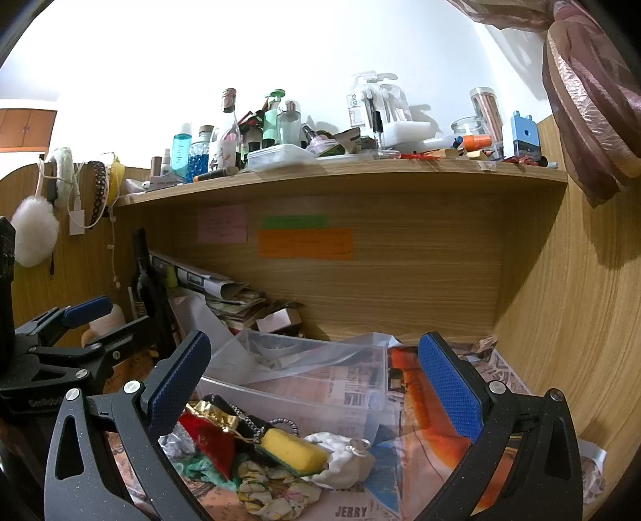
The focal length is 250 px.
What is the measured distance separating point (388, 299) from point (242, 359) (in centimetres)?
30.8

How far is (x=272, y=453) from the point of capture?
0.629 ft

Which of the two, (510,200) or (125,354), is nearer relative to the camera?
(125,354)

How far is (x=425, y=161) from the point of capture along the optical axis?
23.3 cm

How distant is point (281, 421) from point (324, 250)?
0.336m

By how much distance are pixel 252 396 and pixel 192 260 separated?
0.453 meters

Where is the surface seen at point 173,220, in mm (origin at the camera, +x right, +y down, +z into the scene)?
(-394, -110, 577)

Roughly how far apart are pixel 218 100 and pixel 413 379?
2.626ft

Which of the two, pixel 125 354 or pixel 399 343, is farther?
pixel 399 343

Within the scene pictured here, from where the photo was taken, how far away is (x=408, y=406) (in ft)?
1.052

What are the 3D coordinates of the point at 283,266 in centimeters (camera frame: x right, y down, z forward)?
(-8.0, 1.3, 53.5)

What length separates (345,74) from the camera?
44.5 cm

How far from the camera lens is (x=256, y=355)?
1.481 ft

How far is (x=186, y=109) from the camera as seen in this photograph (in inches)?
21.84

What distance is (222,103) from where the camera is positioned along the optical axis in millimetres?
331

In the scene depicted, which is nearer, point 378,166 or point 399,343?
point 378,166

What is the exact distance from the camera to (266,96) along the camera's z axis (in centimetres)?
42.0

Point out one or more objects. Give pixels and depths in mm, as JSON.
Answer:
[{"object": "sponge", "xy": [294, 445], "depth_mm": 195}]
